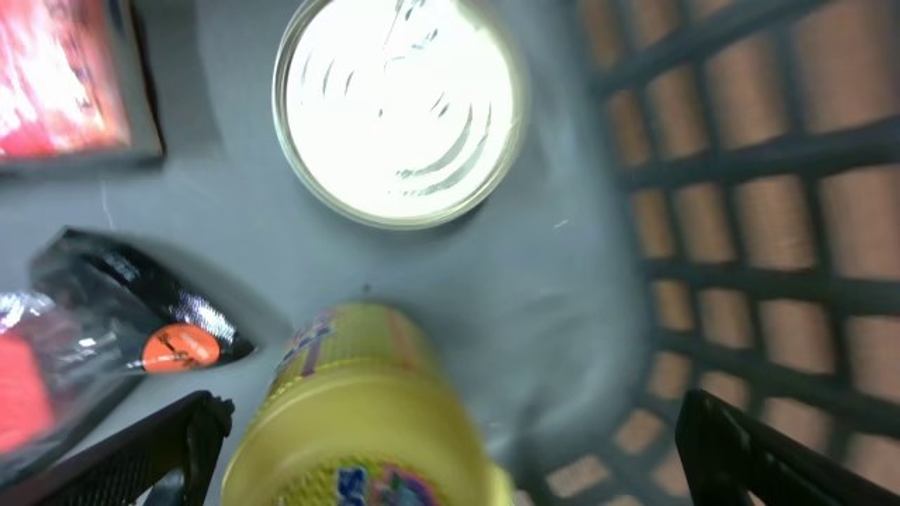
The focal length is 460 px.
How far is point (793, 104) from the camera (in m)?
0.105
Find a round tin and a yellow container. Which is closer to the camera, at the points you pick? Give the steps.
Round tin: at (398, 89), depth ≈ 13.3 cm
Yellow container: at (360, 437), depth ≈ 7.9 cm
Comparison: 7.9 < 13.3
Closer: yellow container
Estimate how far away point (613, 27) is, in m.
0.147
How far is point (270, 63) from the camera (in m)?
0.158
